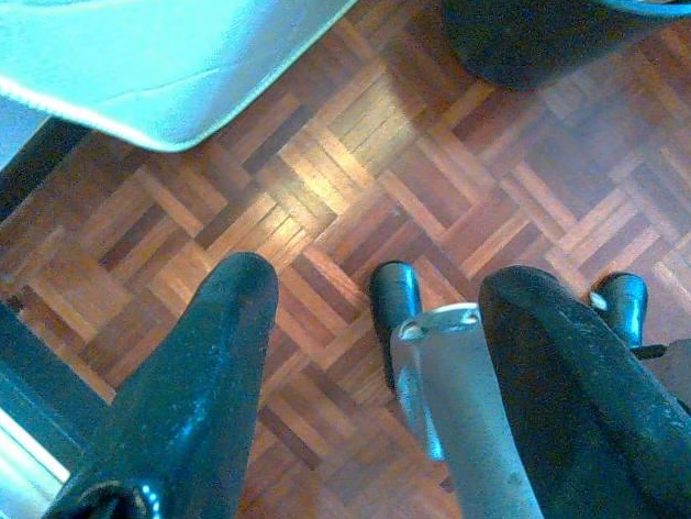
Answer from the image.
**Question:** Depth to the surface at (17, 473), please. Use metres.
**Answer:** It's 0.580 metres away.

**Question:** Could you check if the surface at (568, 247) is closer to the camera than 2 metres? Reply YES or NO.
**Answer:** YES.

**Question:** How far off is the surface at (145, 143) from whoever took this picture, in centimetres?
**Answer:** I'd say 50.7 centimetres.

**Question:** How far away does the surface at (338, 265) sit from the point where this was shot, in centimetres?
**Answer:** Maybe 65.8 centimetres.

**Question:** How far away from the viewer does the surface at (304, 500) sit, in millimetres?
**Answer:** I'd say 676 millimetres.

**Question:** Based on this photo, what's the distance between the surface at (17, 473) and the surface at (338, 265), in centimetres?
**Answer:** About 50.2 centimetres.

